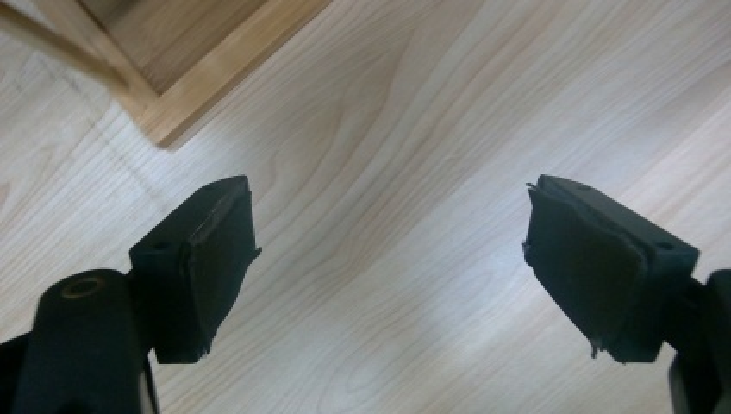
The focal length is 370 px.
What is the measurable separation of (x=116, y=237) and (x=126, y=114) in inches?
2.84

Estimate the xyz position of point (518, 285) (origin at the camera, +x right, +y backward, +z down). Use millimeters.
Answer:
(87, -209, 44)

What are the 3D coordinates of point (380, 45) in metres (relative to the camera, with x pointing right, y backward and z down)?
(0.010, -0.216, -0.093)

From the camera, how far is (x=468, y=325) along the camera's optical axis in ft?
0.68

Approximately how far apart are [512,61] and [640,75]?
73mm

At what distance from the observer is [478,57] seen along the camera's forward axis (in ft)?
0.70

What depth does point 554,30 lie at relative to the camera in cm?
21.4

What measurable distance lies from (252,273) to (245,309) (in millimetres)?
21

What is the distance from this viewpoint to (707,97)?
0.21 meters

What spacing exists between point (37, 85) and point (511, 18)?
282mm

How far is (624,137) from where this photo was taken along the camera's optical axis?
211 mm

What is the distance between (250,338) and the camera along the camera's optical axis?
212 millimetres

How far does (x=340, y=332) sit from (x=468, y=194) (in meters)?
0.11

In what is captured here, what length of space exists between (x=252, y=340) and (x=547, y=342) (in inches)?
6.53

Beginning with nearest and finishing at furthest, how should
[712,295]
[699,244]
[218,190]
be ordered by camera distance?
[712,295] → [218,190] → [699,244]

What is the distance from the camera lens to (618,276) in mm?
73

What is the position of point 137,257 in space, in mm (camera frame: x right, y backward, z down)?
(-42, -69, 10)

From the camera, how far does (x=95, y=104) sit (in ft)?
0.72

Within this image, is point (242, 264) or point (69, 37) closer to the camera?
point (242, 264)

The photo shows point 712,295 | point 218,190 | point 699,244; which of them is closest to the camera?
point 712,295

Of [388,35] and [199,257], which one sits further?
[388,35]

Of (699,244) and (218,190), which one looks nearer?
(218,190)

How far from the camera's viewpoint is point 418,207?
21.2 centimetres
